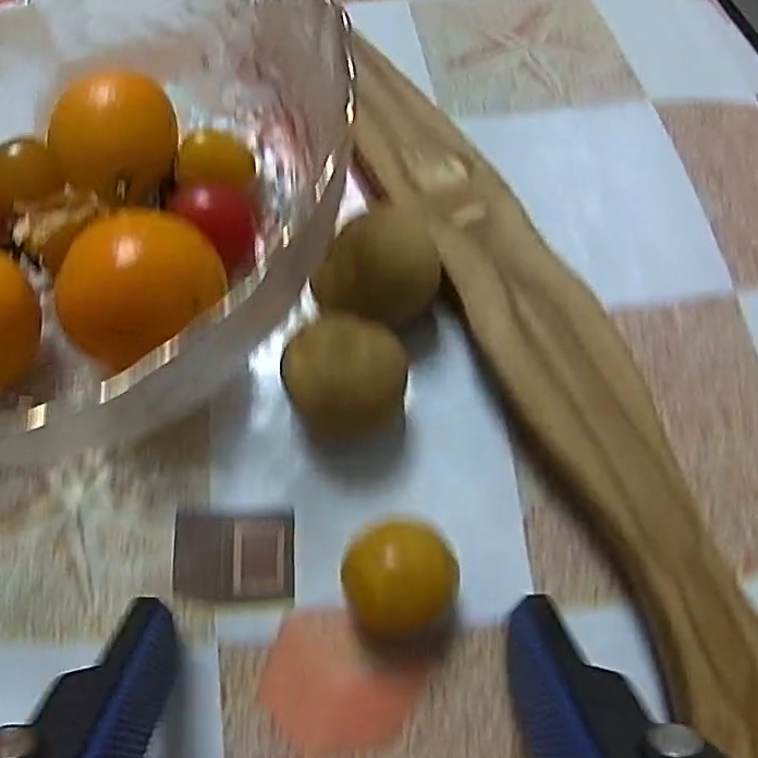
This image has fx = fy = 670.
Query: If a horizontal line swept up the image from its bottom edge, which would it touch first, the large orange @ <139, 270> or the small round yellow tomato @ <400, 571>?
Result: the small round yellow tomato
Query: Suppose the small round yellow tomato @ <400, 571> and the large orange @ <139, 270> swapped positions. From the camera's view, which side of the large orange @ <139, 270> would the small round yellow tomato @ <400, 571> sit on, right or left?
Result: left
Query: From the camera's view, the space between the large orange @ <139, 270> and the small round yellow tomato @ <400, 571> lies on which side of the large orange @ <139, 270>, right or left?
Result: right
